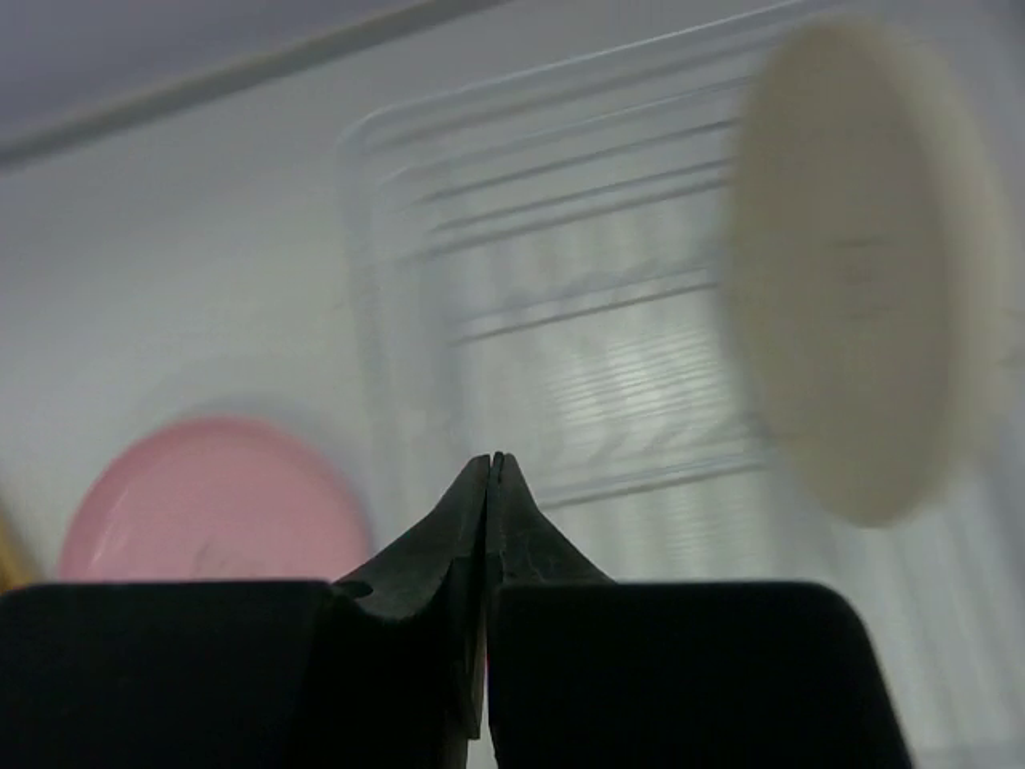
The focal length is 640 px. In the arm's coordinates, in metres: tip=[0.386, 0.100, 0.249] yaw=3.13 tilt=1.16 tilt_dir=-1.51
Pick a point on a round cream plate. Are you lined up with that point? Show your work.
Round cream plate: pixel (916, 265)
Spot straight below the gripper: (581, 528)
Gap right in the picture: about 0.115 m
Gap up in the picture: about 0.058 m
Picture right, in the arm's axes = (cos(yaw), sin(yaw)) = (cos(3.13), sin(3.13)) = (-1.000, 0.012)
Picture up, in the arm's axes = (-sin(yaw), cos(yaw)) = (-0.012, -1.000)
Move = gap right * picture right + gap up * picture up = 0.115 * (-1.000, 0.012) + 0.058 * (-0.012, -1.000) = (-0.116, -0.057) m
New position = tip + move = (0.386, 0.100) + (-0.116, -0.057) = (0.270, 0.043) m
Distance to move = sqrt((-0.116)^2 + (-0.057)^2) = 0.129 m
Lined up (within 0.02 m)? 0.129 >= 0.02, so no
